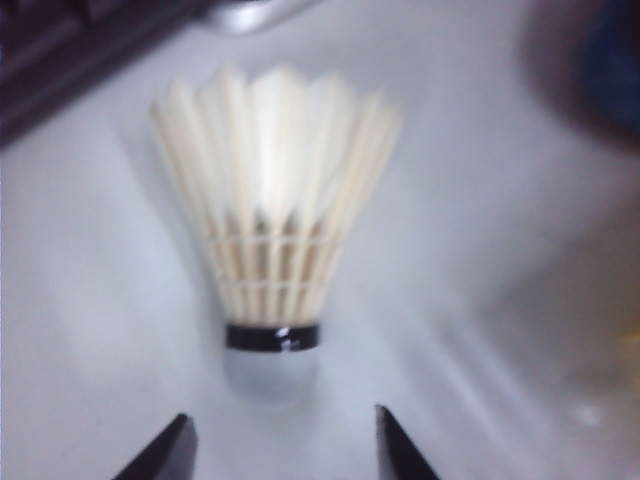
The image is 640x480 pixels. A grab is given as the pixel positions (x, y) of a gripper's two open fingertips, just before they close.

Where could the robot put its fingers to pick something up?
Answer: [[133, 159], [372, 282]]

